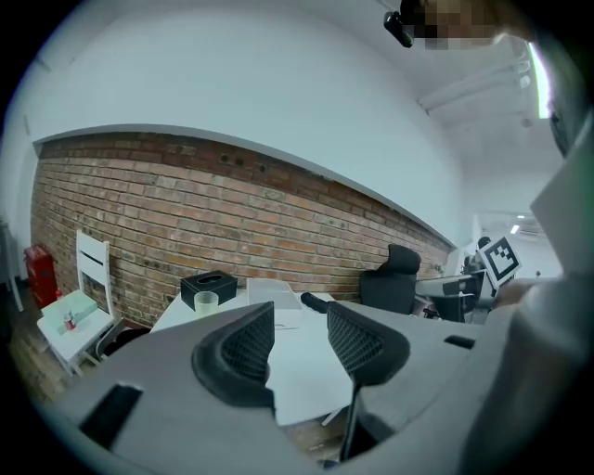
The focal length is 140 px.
So how far away from us is the point at 330,273 in this picture?
Answer:
Around 842 millimetres.
How far is the point at 290,232 from me, looking through this camera?
Answer:
Around 725 millimetres.
Depth order question: does the point at 282,353 come after the point at 316,313 going away from the camera? (Y/N)
Answer:
N.
